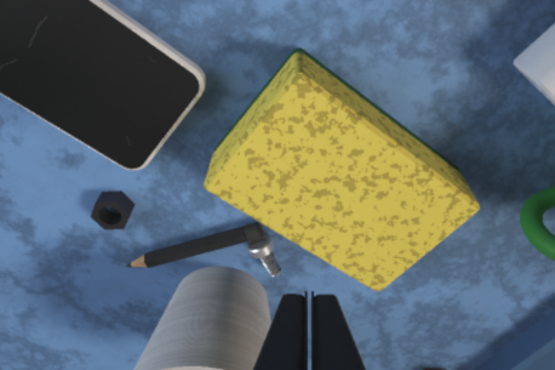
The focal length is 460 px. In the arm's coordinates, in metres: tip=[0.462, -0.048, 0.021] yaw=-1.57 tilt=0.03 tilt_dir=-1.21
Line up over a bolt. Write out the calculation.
Bolt: pixel (264, 252)
Going straight down, the gripper lands at: (304, 150)
Error right in the picture ≈ -0.022 m
Error up in the picture ≈ -0.080 m
Picture right, in the arm's axes = (cos(yaw), sin(yaw)) = (cos(-1.57), sin(-1.57)) = (0.001, -1.000)
Picture up, in the arm's axes = (-sin(yaw), cos(yaw)) = (1.000, 0.001)
Move = error right · picture right + error up · picture up = -0.022 · (0.001, -1.000) + (-0.080) · (1.000, 0.001) = (-0.080, 0.022) m
New position = tip + move = (0.462, -0.048) + (-0.080, 0.022) = (0.382, -0.026) m
Length of the move = √((-0.080)² + 0.022²) = 0.083 m
Lined up to begin with (within 0.02 m)? 0.083 ≥ 0.02, so no
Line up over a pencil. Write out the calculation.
Pencil: pixel (200, 245)
Going straight down, the gripper lands at: (304, 150)
Error right in the picture ≈ -0.060 m
Error up in the picture ≈ -0.079 m
Picture right, in the arm's axes = (cos(yaw), sin(yaw)) = (cos(-1.57), sin(-1.57)) = (0.001, -1.000)
Picture up, in the arm's axes = (-sin(yaw), cos(yaw)) = (1.000, 0.001)
Move = error right · picture right + error up · picture up = -0.060 · (0.001, -1.000) + (-0.079) · (1.000, 0.001) = (-0.079, 0.060) m
New position = tip + move = (0.462, -0.048) + (-0.079, 0.060) = (0.383, 0.012) m
Length of the move = √((-0.079)² + 0.060²) = 0.099 m
Lined up to begin with (within 0.02 m)? 0.099 ≥ 0.02, so no
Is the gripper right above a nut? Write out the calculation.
Nut: pixel (109, 216)
Going straight down, the gripper lands at: (304, 150)
Error right in the picture ≈ -0.110 m
Error up in the picture ≈ -0.061 m
Picture right, in the arm's axes = (cos(yaw), sin(yaw)) = (cos(-1.57), sin(-1.57)) = (0.001, -1.000)
Picture up, in the arm's axes = (-sin(yaw), cos(yaw)) = (1.000, 0.001)
Move = error right · picture right + error up · picture up = -0.110 · (0.001, -1.000) + (-0.061) · (1.000, 0.001) = (-0.061, 0.110) m
New position = tip + move = (0.462, -0.048) + (-0.061, 0.110) = (0.401, 0.062) m
Length of the move = √((-0.061)² + 0.110²) = 0.126 m
Lined up (within 0.02 m)? 0.126 ≥ 0.02, so no
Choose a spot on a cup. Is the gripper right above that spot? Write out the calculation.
Cup: pixel (200, 339)
Going straight down, the gripper lands at: (304, 150)
Error right in the picture ≈ -0.052 m
Error up in the picture ≈ -0.094 m
Picture right, in the arm's axes = (cos(yaw), sin(yaw)) = (cos(-1.57), sin(-1.57)) = (0.001, -1.000)
Picture up, in the arm's axes = (-sin(yaw), cos(yaw)) = (1.000, 0.001)
Move = error right · picture right + error up · picture up = -0.052 · (0.001, -1.000) + (-0.094) · (1.000, 0.001) = (-0.094, 0.052) m
New position = tip + move = (0.462, -0.048) + (-0.094, 0.052) = (0.368, 0.004) m
Length of the move = √((-0.094)² + 0.052²) = 0.107 m
Lined up (within 0.02 m)? 0.107 ≥ 0.02, so no
